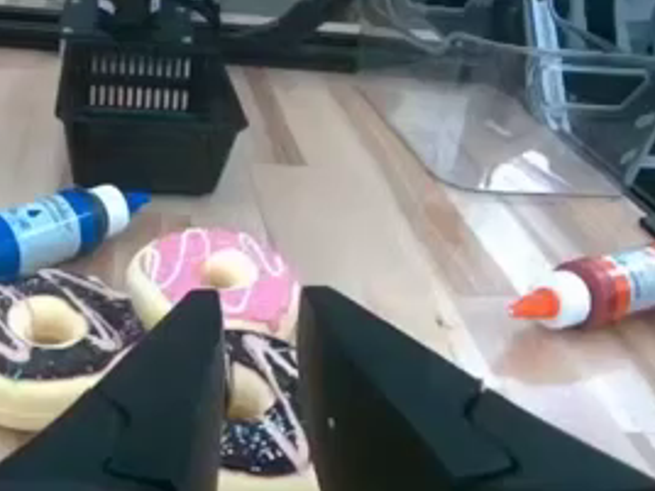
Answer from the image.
* **point (316,10) camera depth:** 0.737 metres
* **depth of point (546,106):** 0.574 metres
* **point (91,177) / point (546,106) distance:** 0.317 metres
* **spatial distance point (321,360) to point (316,10):** 0.685 metres
* **camera-to-point (321,360) distance:** 0.093 metres
* **point (546,147) range from camera:** 0.580 metres
